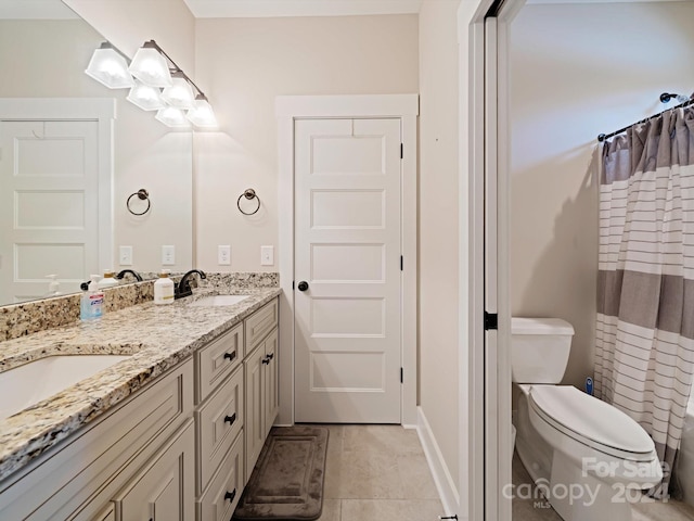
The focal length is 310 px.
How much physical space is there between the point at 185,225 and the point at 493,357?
194 centimetres

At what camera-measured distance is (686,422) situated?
4.84 ft

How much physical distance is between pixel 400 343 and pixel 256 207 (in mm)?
1361

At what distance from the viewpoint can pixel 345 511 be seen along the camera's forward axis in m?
1.40

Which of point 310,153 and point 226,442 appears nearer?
point 226,442

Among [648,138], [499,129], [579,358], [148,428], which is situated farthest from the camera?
[579,358]

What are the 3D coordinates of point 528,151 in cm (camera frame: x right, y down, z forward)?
(114, -68, 192)

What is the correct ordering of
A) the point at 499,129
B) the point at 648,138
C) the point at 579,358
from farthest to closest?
1. the point at 579,358
2. the point at 648,138
3. the point at 499,129

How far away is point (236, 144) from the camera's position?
6.91 ft

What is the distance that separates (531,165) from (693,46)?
122 centimetres

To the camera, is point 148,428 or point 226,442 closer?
point 148,428

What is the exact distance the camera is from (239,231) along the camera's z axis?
6.97 feet

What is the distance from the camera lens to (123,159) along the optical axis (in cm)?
150

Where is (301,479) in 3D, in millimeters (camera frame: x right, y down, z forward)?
(-231, 1121, 1569)

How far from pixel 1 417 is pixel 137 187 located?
122 cm

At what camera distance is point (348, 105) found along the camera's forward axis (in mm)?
2055

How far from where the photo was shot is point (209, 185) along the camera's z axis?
2.12 meters

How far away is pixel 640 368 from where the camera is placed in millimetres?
1595

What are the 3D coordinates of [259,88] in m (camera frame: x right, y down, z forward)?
(-0.60, -1.18, 2.10)

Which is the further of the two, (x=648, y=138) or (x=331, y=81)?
(x=331, y=81)

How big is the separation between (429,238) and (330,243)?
0.67 meters

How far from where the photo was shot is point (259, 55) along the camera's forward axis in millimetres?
2094

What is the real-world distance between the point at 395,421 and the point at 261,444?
91 cm
